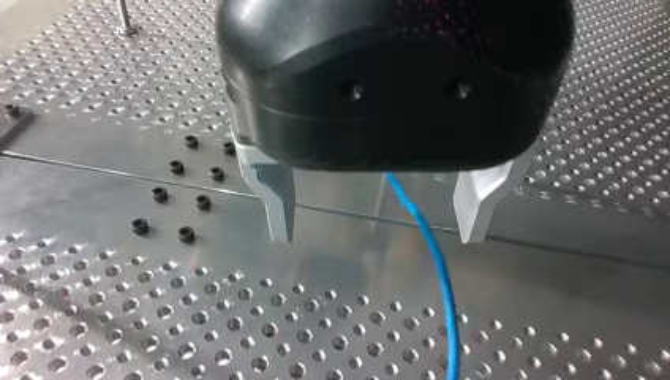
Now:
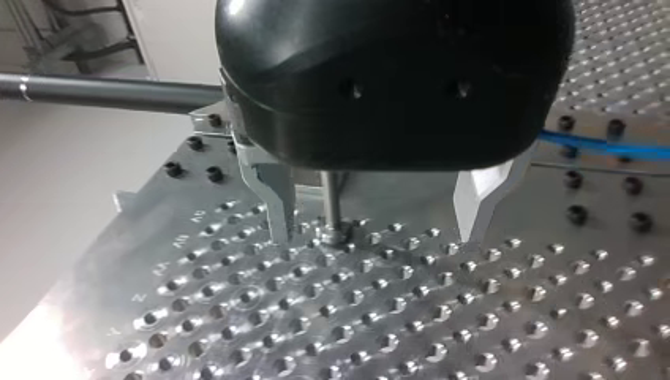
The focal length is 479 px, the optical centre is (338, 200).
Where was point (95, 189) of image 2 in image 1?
out of view
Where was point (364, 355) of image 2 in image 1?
out of view
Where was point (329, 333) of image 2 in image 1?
out of view
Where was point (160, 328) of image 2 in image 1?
out of view
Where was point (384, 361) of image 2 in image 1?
out of view
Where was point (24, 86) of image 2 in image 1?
out of view
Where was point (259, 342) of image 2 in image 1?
out of view
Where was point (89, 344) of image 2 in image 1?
out of view
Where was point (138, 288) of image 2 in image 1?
out of view
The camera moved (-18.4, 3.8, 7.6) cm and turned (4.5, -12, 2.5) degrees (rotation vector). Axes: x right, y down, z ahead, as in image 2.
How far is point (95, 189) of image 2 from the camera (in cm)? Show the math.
Same point in image 1: out of view, so can't triangulate
Estimated depth ≈ 149.2 cm
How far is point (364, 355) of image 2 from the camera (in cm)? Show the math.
Same point in image 1: out of view, so can't triangulate
Estimated depth ≈ 20.4 cm
